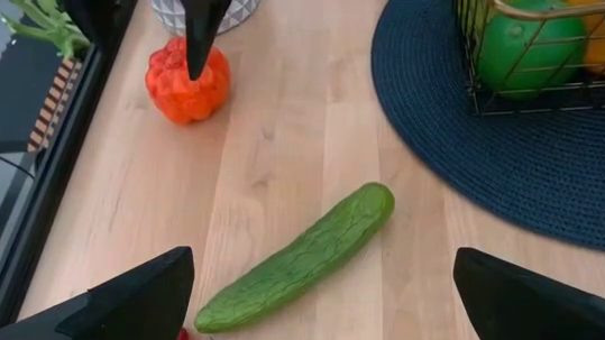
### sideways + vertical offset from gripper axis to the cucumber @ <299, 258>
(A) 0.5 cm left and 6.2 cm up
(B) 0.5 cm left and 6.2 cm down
B

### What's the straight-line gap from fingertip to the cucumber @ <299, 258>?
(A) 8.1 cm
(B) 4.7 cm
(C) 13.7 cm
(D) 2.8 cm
C

